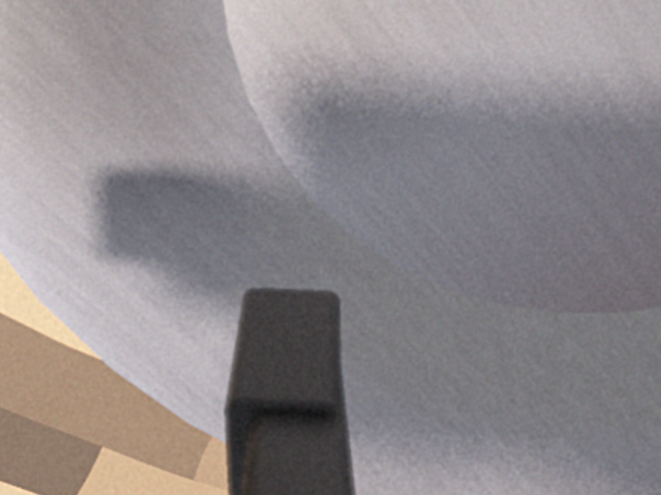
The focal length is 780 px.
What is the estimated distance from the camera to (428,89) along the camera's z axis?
0.115 metres

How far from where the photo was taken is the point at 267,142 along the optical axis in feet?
0.398

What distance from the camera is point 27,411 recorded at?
167mm

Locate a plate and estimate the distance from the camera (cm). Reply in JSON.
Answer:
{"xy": [470, 154], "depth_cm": 12.1}

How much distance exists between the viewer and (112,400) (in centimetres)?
16.3

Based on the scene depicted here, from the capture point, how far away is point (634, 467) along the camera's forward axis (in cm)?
14.6

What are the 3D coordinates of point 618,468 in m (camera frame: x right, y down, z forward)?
(0.053, 0.041, 0.146)

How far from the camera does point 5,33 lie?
10.3 centimetres

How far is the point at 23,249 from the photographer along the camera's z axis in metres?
0.120

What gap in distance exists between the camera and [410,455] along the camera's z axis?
0.146 metres
